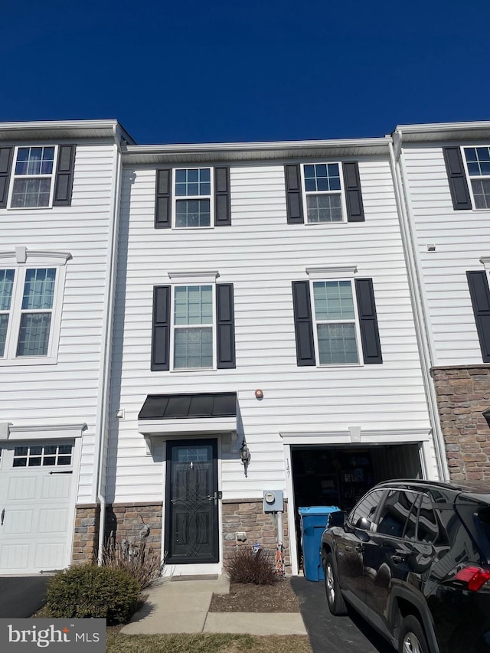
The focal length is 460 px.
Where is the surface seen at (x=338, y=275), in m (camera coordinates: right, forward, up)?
(1.95, 9.74, 1.06)

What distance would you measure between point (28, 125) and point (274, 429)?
27.0 ft

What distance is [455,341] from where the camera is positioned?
886 centimetres

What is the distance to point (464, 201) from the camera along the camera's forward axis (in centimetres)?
981

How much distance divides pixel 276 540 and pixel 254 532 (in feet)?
1.31

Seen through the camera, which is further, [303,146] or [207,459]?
[303,146]

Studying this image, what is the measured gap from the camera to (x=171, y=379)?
355 inches

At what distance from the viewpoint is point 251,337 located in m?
9.29

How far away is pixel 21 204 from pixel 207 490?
23.3ft

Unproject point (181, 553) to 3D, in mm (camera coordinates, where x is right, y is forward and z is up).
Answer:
(-1117, 8109, -3959)

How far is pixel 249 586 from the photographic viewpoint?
282 inches

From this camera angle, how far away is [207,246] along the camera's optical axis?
998 cm

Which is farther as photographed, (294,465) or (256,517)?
(294,465)

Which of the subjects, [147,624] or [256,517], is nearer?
[147,624]

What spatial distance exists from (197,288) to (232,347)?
59.2 inches

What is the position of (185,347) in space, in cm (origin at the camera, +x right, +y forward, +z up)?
(-119, 932, -43)

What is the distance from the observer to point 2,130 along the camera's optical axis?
10.1 m

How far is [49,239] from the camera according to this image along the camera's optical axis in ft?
31.6

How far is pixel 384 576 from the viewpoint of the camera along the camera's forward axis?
12.9ft

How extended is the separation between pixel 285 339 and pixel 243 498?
10.2 feet

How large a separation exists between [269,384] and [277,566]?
315 cm

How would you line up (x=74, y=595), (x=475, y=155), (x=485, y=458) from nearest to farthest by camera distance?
1. (x=74, y=595)
2. (x=485, y=458)
3. (x=475, y=155)

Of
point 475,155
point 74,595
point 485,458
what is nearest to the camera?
point 74,595
